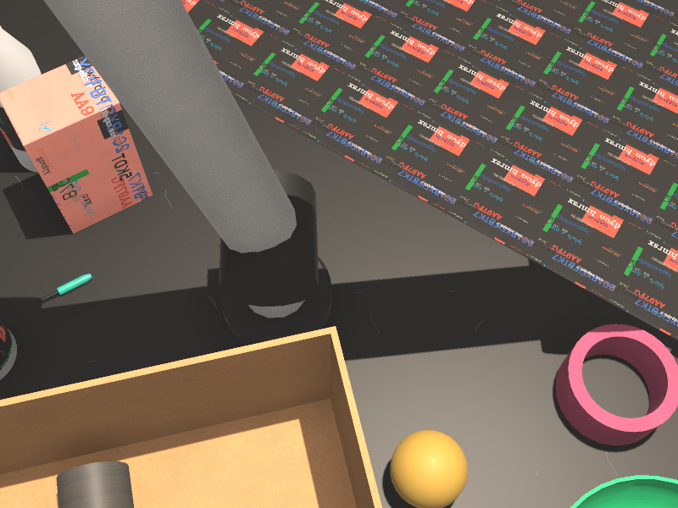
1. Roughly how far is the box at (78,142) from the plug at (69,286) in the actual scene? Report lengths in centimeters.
15.5
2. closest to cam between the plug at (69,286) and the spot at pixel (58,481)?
spot at pixel (58,481)
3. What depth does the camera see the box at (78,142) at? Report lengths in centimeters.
76.4
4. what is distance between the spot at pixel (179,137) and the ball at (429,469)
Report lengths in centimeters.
35.2
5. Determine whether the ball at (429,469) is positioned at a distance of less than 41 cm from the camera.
No.
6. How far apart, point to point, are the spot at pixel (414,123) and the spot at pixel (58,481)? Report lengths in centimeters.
129.2
